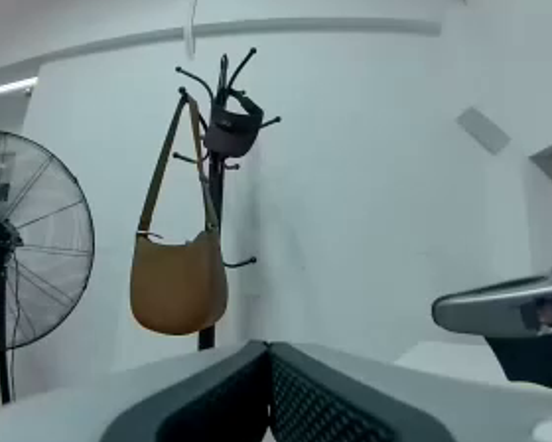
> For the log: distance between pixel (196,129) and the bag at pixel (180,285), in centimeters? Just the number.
41.3
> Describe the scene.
A black coat rack stands against a pale wall with several items hanging from its hooks. A large round fan is at the left edge, and a grey and black object juts in from the right. Dark textured gripper fingers are visible at the bottom.
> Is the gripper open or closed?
The gripper looks closed, with its fingers meeting in the middle.
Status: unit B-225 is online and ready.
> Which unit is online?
Unit B-225 is online.
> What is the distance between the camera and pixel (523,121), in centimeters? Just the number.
96.2
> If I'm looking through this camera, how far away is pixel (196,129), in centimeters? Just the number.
76.8
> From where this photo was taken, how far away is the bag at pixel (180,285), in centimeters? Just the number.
69.1
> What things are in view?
Coat rack, brown bag, dark cap or visor, fan, wall, gripper fingers.
